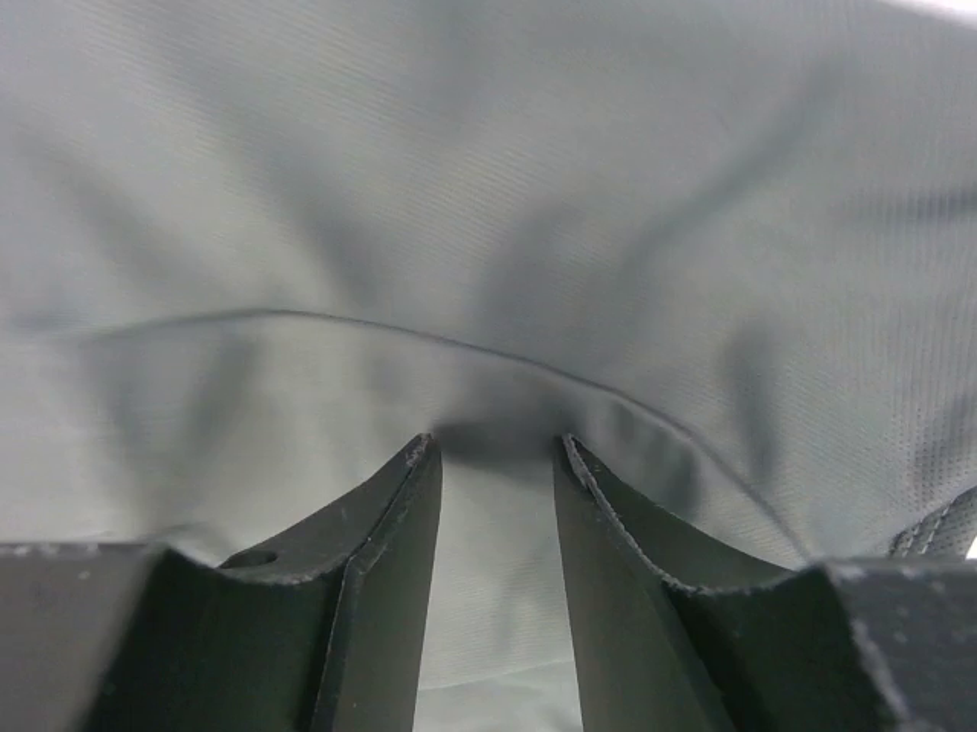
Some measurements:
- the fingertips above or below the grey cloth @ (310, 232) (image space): Below.
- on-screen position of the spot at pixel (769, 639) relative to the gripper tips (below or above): Below.
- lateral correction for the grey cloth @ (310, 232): Left.
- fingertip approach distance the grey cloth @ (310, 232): 2.9 cm.
